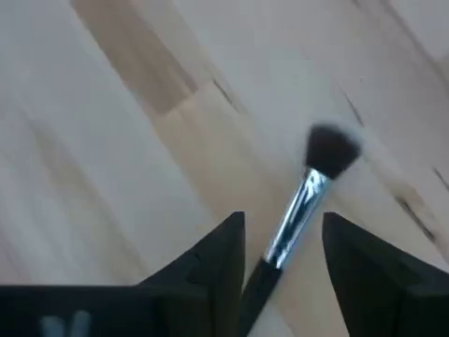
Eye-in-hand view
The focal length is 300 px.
Please state whether the black handle at (266,275) is down or up from the slim makeup brush at (332,149) in the image frame.
Down.
Which side of the slim makeup brush at (332,149) are the gripper jaws on in the image, right or left?
Left.
If the camera-carrying gripper advances 1.8 in, do the fingertips stop short of the point even with the black handle at (266,275)? Reply YES or NO.
NO.
